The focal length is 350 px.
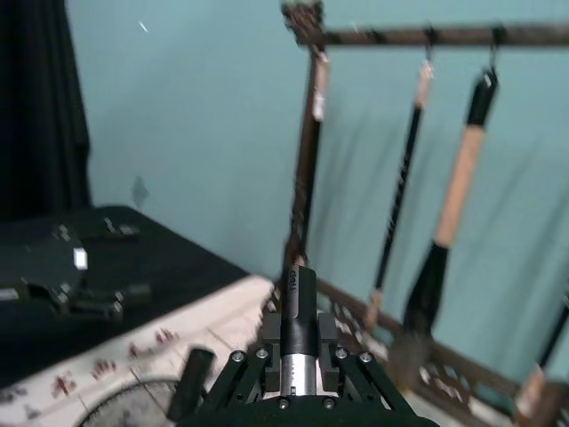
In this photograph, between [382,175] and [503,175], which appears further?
[382,175]

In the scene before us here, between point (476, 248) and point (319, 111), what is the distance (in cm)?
21.7

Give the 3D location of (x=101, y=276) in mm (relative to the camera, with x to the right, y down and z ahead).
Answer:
(-271, 94, 522)

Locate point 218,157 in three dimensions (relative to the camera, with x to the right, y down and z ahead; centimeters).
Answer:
(-10.7, -9.4, 58.3)

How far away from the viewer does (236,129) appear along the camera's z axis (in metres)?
0.543

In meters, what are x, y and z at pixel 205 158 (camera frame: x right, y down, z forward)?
(-0.132, -0.094, 0.603)

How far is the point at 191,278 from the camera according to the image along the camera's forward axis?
540 millimetres

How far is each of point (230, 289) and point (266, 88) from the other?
0.295 metres

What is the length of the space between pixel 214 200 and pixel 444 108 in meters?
0.392

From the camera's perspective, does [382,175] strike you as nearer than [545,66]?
No

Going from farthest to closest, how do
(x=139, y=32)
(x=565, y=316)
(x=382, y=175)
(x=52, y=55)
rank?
(x=52, y=55) → (x=139, y=32) → (x=382, y=175) → (x=565, y=316)

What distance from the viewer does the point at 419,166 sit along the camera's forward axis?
1.243ft

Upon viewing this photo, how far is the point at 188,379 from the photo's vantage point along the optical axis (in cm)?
22.4

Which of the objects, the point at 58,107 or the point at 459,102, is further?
the point at 58,107

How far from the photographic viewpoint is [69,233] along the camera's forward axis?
32.6cm

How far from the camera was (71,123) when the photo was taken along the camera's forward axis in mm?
822

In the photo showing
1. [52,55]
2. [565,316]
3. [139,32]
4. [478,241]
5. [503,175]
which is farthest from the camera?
[52,55]

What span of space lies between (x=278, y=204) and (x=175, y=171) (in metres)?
0.254

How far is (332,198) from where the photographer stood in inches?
18.02

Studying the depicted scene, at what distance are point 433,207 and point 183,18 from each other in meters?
0.482

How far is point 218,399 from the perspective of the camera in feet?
0.394

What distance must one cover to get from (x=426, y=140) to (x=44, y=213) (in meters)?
0.901

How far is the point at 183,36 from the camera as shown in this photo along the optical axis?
1.868 feet
